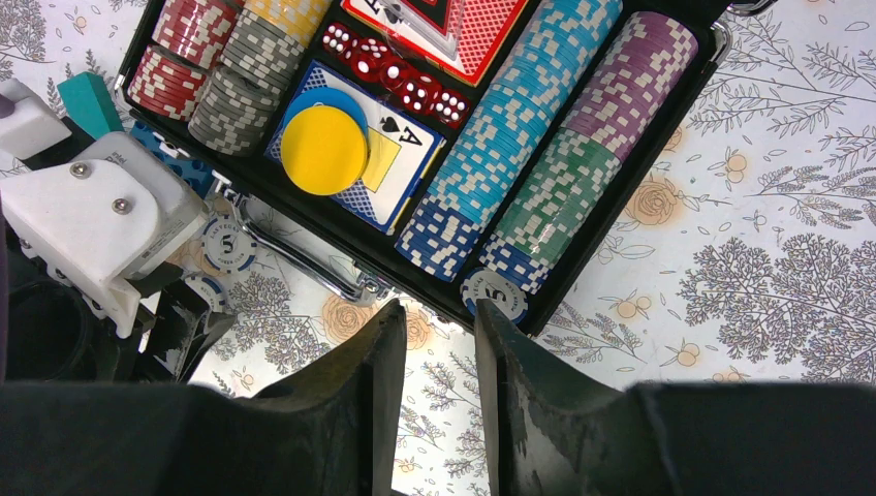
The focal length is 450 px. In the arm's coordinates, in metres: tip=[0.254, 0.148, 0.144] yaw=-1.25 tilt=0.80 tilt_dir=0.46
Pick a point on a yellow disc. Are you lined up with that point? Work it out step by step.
Yellow disc: pixel (323, 149)
Where the gripper would land if lowered straight down: (471, 266)
Gap right in the picture: about -0.081 m
Gap up in the picture: about 0.068 m
Picture right, in the arm's axes = (cos(yaw), sin(yaw)) = (cos(-1.25), sin(-1.25)) = (0.315, -0.949)
Picture up, in the arm's axes = (-sin(yaw), cos(yaw)) = (0.949, 0.315)
Move = gap right * picture right + gap up * picture up = -0.081 * (0.315, -0.949) + 0.068 * (0.949, 0.315) = (0.039, 0.098) m
New position = tip + move = (0.254, 0.148) + (0.039, 0.098) = (0.293, 0.246) m
Length of the move = sqrt(0.039^2 + 0.098^2) = 0.105 m
Lined up (within 0.02 m)? 0.105 >= 0.02, so no
